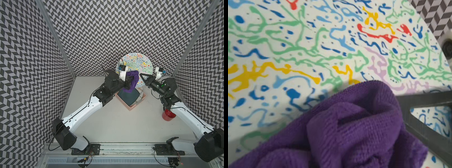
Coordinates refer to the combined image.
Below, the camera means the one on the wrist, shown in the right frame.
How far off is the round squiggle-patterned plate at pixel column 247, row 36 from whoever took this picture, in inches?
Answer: About 4.1 in
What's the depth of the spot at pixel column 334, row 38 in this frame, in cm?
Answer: About 12.7 cm
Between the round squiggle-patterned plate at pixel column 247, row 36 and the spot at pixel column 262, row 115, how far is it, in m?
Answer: About 0.046 m
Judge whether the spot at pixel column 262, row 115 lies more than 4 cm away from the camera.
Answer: Yes
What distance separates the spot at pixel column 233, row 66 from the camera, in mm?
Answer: About 97 mm
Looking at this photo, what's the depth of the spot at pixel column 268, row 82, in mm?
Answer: About 102 mm
